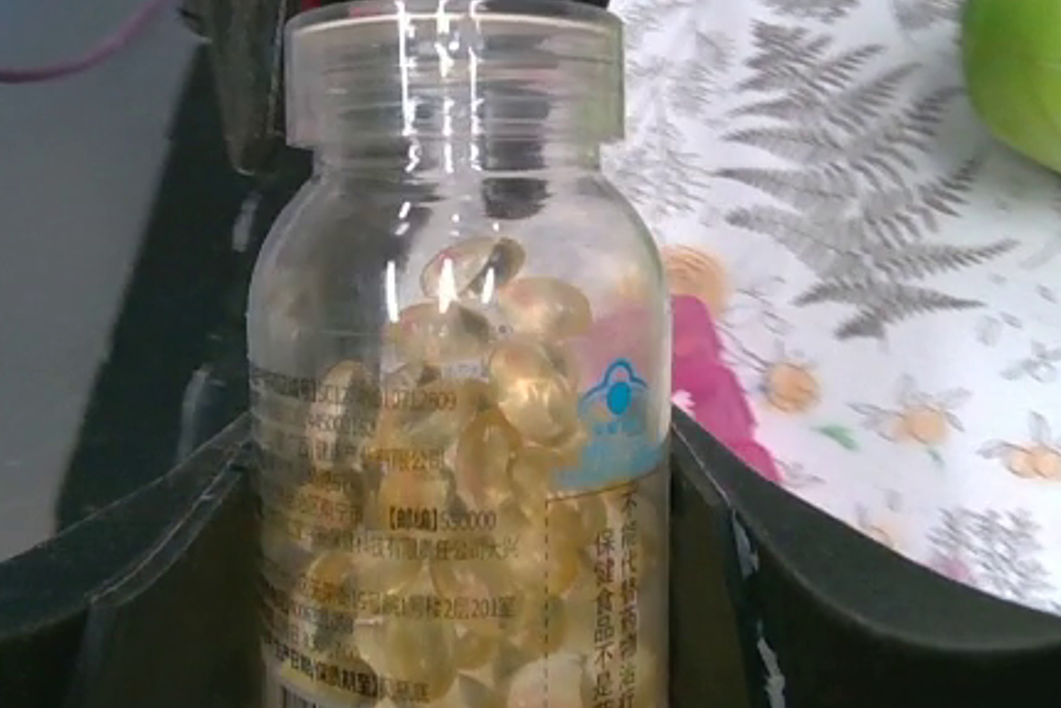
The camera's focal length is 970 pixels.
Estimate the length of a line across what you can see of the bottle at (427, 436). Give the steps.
Physical size ≈ 4.6 cm
Endpoints: (255, 436), (667, 436)
Size in the image = 667 - 255 = 412 px
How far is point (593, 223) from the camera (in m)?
0.104
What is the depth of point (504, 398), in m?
0.097
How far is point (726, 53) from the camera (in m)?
0.414
